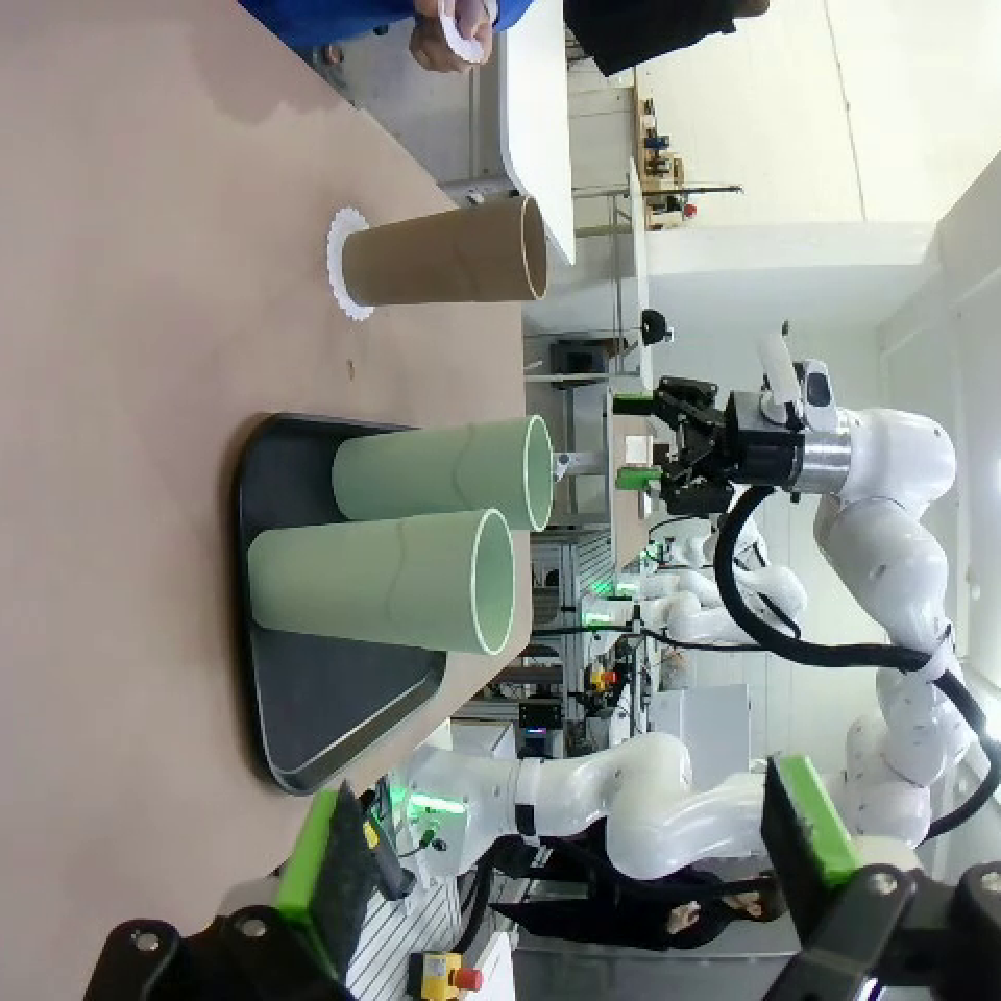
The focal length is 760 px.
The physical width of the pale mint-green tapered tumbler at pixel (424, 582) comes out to 7.0 cm.
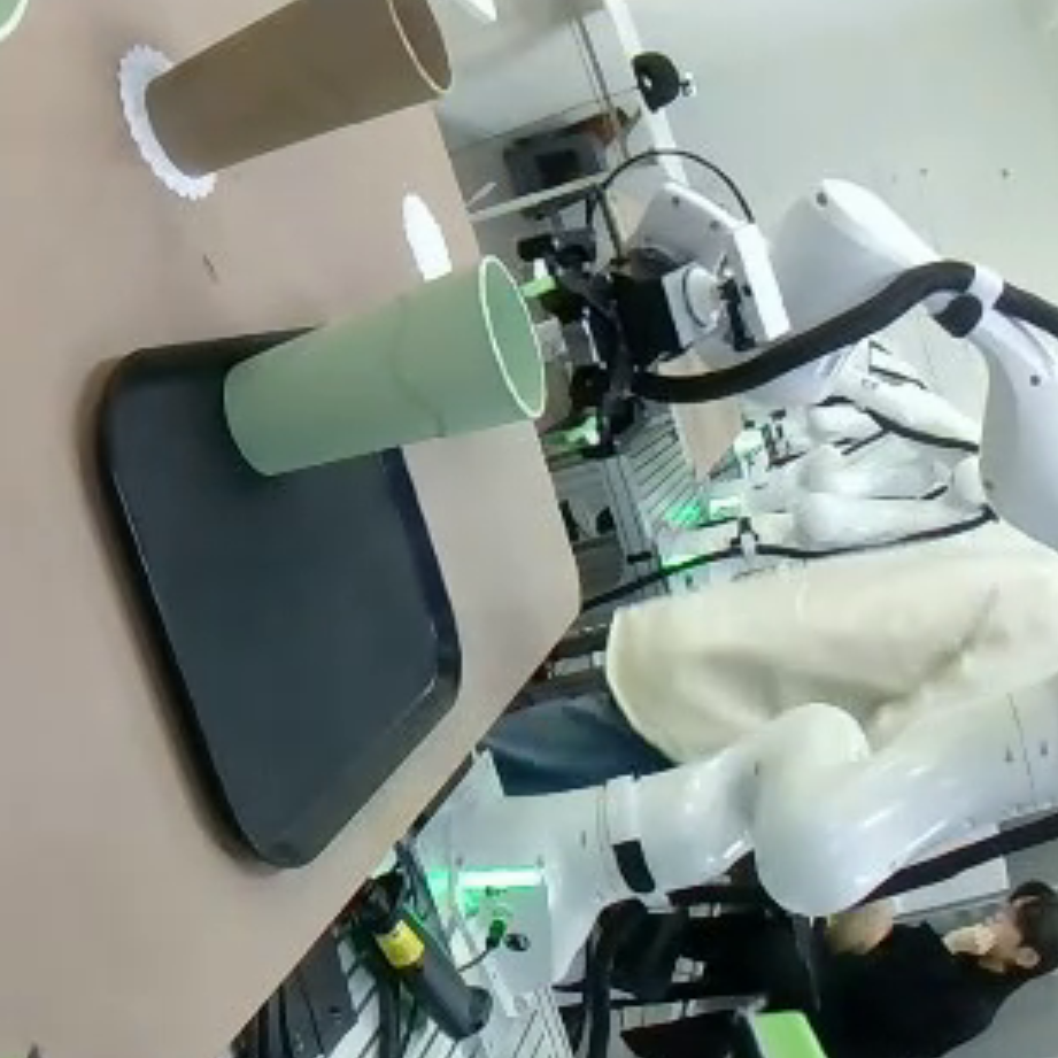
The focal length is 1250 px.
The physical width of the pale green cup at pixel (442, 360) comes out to 6.9 cm.
